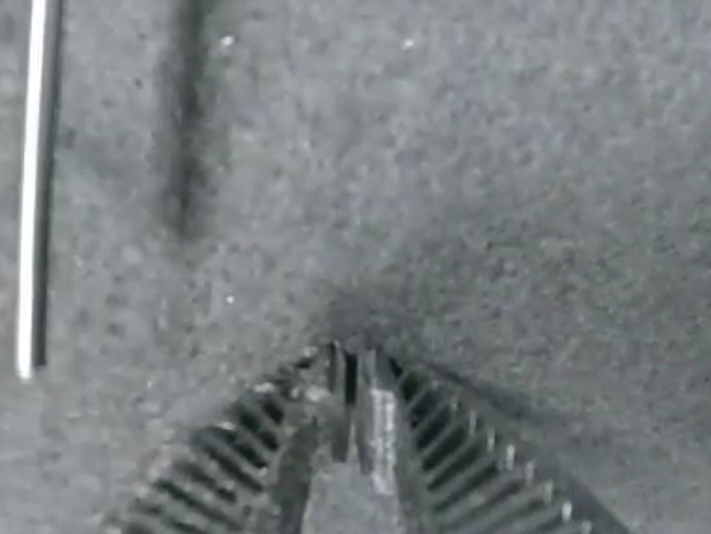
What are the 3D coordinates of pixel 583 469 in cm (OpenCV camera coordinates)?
(3.3, 3.0, 12.2)

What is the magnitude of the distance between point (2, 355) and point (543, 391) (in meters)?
0.078

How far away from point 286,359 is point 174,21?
0.047 metres

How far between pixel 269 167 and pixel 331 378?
29mm

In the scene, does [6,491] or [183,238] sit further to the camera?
[6,491]

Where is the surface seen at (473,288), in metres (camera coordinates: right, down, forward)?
(0.016, 0.003, 0.113)

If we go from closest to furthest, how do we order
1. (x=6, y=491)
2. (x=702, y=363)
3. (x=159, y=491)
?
(x=159, y=491)
(x=702, y=363)
(x=6, y=491)

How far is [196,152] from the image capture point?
11.1cm

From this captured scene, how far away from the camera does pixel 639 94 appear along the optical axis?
0.102 m

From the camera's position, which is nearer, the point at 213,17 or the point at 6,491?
the point at 213,17

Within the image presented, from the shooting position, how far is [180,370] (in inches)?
4.86

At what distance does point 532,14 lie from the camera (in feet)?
0.327

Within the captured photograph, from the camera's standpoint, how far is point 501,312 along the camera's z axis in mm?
114

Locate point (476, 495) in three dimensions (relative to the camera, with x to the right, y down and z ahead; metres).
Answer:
(0.013, 0.025, 0.093)

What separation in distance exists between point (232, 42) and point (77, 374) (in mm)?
54

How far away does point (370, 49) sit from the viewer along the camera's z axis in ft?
0.339

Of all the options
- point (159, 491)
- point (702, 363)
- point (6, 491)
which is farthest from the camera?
point (6, 491)

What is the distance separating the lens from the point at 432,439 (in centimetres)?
10.3

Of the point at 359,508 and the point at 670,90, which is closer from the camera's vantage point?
the point at 670,90

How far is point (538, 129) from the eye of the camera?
0.344 ft

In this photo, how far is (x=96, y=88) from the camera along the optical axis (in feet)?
0.359

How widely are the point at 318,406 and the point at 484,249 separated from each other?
0.030m
